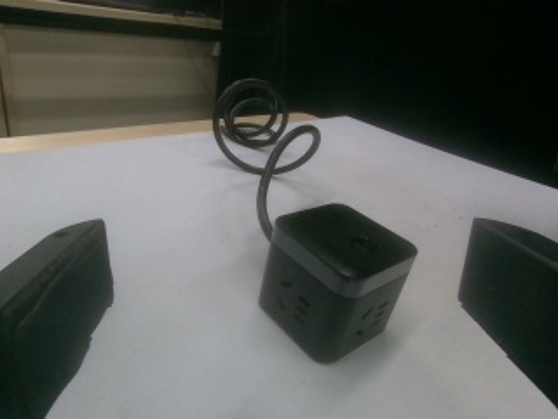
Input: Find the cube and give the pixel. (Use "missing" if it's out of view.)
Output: (335, 281)
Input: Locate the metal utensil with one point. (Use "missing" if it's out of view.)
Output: missing
